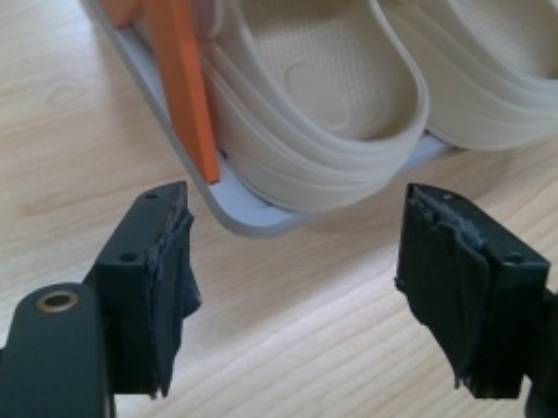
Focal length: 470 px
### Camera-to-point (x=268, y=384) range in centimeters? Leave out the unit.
19.1

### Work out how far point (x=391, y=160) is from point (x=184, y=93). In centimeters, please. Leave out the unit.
9.1

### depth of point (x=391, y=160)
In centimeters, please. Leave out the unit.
19.6

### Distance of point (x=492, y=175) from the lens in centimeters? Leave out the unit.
28.0

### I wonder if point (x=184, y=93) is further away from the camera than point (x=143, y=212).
yes

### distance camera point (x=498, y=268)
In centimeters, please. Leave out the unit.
7.4

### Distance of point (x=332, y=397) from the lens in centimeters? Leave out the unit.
19.5

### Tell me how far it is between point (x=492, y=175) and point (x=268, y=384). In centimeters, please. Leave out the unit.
18.1

